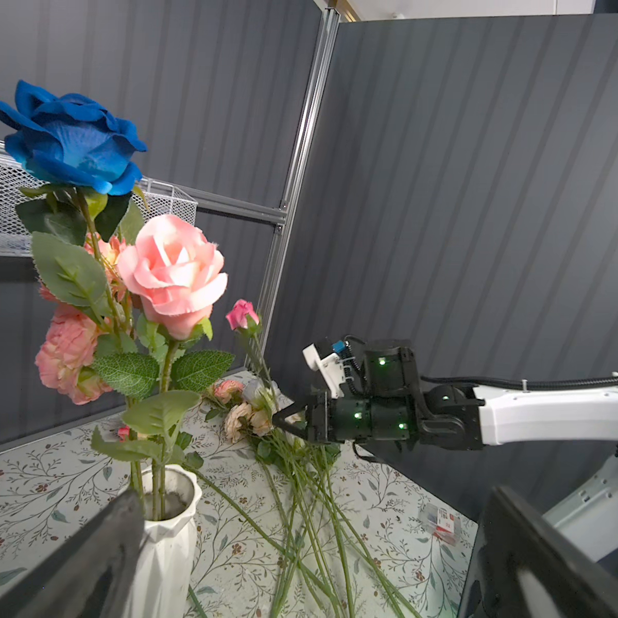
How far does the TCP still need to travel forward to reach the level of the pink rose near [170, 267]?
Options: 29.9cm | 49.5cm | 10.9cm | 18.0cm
10.9cm

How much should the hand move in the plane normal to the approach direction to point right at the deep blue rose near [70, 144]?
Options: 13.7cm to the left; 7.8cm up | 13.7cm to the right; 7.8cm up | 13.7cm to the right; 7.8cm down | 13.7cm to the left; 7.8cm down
13.7cm to the left; 7.8cm up

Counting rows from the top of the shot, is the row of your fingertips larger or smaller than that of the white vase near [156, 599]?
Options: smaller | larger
smaller

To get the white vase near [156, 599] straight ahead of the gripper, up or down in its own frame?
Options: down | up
down

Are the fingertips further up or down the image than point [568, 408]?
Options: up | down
down

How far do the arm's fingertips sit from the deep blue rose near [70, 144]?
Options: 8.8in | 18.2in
8.8in

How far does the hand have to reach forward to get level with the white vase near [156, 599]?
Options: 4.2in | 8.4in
4.2in

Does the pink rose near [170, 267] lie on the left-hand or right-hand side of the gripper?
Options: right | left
left

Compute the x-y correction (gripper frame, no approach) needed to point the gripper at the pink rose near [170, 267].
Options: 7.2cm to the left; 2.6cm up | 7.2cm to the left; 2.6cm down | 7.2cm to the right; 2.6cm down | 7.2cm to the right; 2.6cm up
7.2cm to the left; 2.6cm up

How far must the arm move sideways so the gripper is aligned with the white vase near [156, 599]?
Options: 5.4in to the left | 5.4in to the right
5.4in to the left

